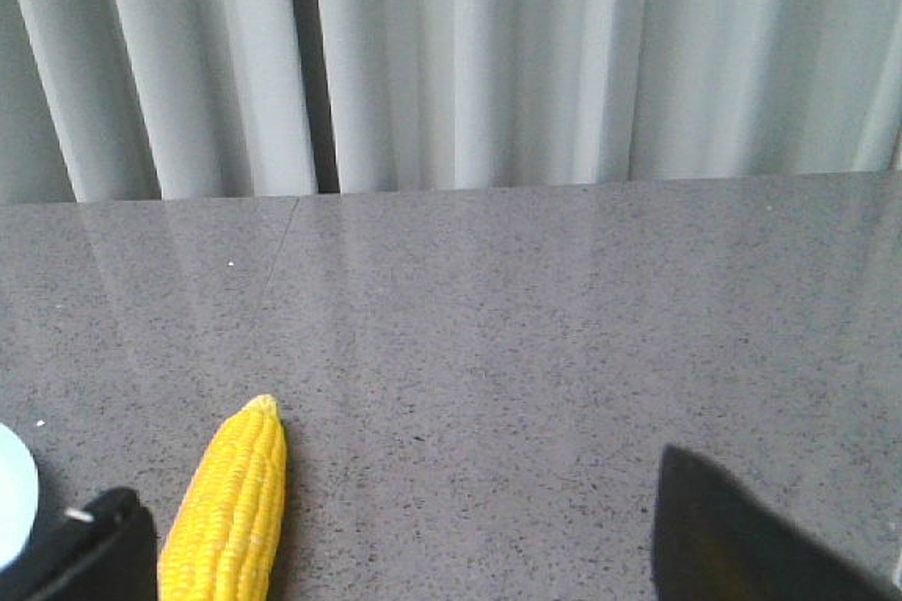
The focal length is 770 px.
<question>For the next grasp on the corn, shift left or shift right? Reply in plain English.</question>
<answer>The corn lies to the gripper's left.</answer>
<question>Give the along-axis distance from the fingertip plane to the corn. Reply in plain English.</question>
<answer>For the fingertips to be even with the corn, the arm must advance 6.4 in.</answer>
